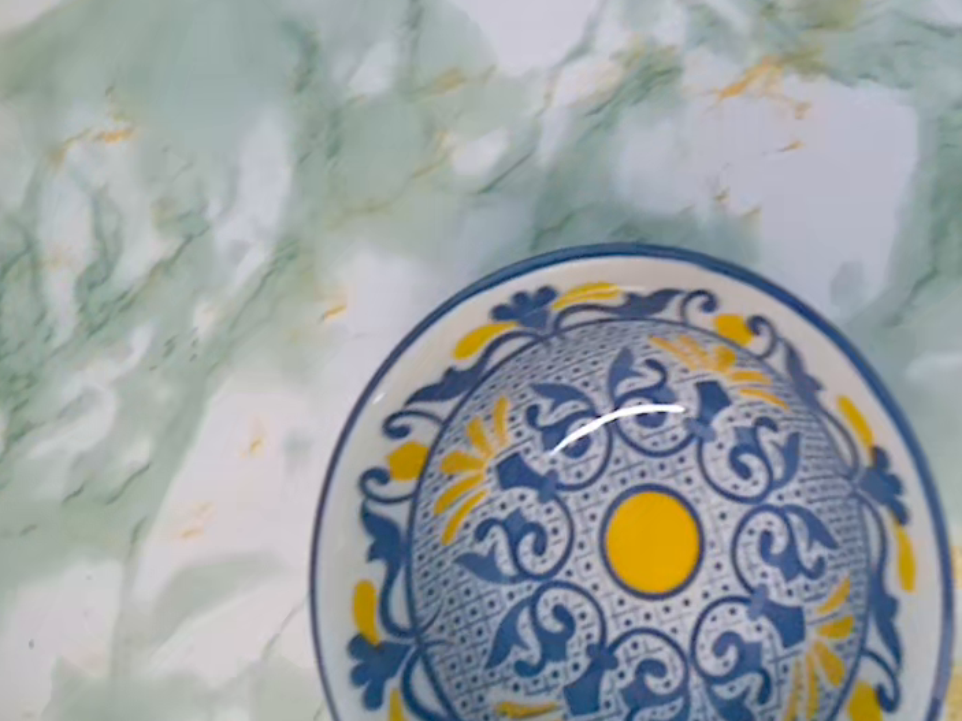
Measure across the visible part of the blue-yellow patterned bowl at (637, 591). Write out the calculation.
Physical span: about 12.1 cm
Edge pixels: (312, 597), (950, 597)
Apparent span = 950 - 312 = 638 px
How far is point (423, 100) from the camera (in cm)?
24.3
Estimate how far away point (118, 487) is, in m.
0.247
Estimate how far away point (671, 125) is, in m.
0.233
